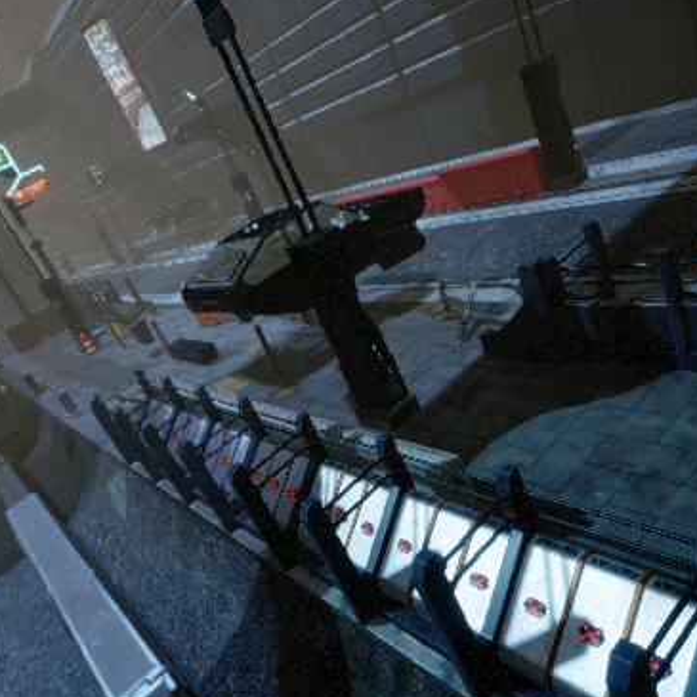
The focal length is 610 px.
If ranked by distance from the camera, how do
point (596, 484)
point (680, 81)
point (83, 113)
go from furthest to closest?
1. point (83, 113)
2. point (680, 81)
3. point (596, 484)

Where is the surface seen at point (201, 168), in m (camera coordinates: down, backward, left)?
(-9.44, -32.58, 7.93)

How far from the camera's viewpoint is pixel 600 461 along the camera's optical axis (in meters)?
5.68

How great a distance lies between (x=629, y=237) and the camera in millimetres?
9753

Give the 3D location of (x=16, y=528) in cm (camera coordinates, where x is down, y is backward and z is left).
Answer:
(322, -1022, 594)

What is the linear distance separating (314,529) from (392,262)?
6.18 metres

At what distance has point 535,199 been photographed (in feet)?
44.1

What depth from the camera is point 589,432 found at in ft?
20.0

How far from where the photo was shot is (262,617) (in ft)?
20.6

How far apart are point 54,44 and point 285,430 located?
135ft

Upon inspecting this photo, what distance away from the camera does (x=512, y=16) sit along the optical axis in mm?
17037

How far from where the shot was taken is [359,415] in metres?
7.75

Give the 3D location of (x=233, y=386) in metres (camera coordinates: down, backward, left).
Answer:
(0.72, -10.94, 2.11)

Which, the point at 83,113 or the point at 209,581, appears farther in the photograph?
the point at 83,113

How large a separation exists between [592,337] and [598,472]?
1.92 meters

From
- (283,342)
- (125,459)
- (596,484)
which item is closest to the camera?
(596,484)

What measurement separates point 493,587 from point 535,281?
3.76 meters

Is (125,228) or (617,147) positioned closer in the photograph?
(617,147)

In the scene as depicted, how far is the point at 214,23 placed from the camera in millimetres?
5998

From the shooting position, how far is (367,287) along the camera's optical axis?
12831mm

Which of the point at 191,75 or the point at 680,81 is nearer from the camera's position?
the point at 680,81

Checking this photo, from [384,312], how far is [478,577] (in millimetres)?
7245

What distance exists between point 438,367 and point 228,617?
420 cm
